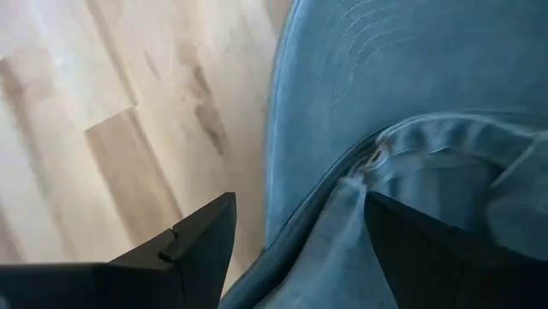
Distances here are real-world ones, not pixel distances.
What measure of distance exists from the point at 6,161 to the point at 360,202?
0.777 feet

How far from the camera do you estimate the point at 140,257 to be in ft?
0.191

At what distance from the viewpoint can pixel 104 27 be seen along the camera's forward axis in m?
0.166

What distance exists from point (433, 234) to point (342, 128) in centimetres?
7.9

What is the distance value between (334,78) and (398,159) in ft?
0.167

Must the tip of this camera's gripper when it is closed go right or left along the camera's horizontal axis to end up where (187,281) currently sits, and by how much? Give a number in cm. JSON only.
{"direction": "left", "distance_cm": 3.1}

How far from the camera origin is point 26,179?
190 mm

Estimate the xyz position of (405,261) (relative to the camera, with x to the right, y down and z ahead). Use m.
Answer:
(0.036, 0.030, 0.079)

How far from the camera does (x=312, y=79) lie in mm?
141

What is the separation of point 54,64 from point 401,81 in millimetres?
208

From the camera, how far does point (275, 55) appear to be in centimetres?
14.7

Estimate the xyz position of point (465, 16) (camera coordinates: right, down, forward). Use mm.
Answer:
(86, -64, 127)

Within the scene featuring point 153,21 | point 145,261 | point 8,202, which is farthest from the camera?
point 8,202

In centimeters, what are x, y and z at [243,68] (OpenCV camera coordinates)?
(-2.0, -4.8, 15.3)

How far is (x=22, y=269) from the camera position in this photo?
0.034 metres

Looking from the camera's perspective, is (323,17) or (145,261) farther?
(323,17)

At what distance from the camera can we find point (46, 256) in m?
0.195

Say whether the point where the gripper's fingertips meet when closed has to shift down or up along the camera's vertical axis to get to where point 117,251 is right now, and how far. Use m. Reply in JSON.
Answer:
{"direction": "down", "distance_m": 0.045}

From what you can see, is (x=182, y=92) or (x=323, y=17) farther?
(x=182, y=92)

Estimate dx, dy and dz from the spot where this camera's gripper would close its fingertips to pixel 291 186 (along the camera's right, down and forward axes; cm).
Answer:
(-0.4, -0.2, 3.8)

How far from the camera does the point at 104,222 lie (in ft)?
0.598

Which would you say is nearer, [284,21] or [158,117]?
[284,21]

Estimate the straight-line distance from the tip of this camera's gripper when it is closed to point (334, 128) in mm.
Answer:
49

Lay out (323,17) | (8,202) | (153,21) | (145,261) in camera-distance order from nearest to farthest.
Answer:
1. (145,261)
2. (323,17)
3. (153,21)
4. (8,202)

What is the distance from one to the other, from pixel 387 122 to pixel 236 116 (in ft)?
0.262

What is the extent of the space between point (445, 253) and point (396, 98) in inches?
3.55

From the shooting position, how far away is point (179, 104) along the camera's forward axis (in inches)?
6.38
